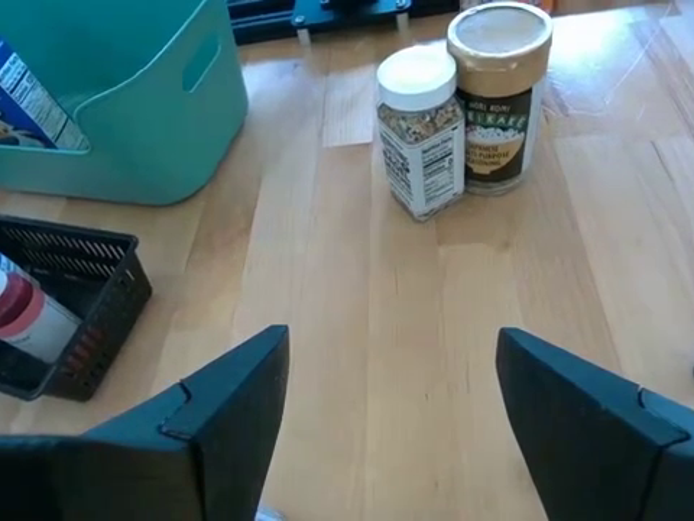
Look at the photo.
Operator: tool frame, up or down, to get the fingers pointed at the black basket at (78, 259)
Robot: down
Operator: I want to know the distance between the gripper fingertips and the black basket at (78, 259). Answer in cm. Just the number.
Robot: 31.4
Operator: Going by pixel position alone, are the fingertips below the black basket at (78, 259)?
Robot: yes
